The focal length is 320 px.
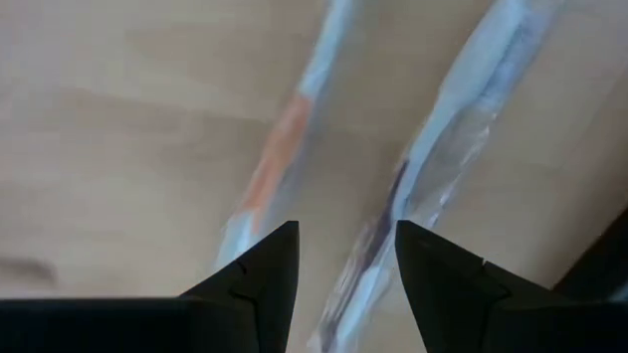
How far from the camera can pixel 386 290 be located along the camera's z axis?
0.614ft

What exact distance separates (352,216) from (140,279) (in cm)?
13.2

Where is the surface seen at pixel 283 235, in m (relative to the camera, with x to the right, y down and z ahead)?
(-0.009, 0.016, 0.090)

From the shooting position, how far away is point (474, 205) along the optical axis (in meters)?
0.15

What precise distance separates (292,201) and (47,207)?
12.0 cm

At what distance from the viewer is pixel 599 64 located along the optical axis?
11.1 centimetres

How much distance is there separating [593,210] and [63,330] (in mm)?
196

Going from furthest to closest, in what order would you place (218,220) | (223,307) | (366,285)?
(366,285), (218,220), (223,307)

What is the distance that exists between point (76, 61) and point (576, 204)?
217 mm

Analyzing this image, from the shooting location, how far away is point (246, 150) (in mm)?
134

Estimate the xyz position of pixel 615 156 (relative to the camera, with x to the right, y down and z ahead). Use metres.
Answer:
(0.126, -0.008, 0.132)

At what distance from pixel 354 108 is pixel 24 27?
0.382 ft

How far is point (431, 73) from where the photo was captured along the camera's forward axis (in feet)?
0.37

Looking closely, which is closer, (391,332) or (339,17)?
(339,17)

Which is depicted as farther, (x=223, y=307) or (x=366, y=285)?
(x=366, y=285)

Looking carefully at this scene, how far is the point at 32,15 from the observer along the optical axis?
0.11 metres

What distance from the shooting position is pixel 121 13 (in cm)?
10.5

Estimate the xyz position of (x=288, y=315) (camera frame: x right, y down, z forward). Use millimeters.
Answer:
(-7, 37, 86)

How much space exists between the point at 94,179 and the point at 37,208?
39 millimetres

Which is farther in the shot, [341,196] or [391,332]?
[391,332]

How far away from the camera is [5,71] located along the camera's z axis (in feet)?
0.38

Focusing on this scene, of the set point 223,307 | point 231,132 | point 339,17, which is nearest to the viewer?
point 223,307

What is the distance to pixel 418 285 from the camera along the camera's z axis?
3.42 inches
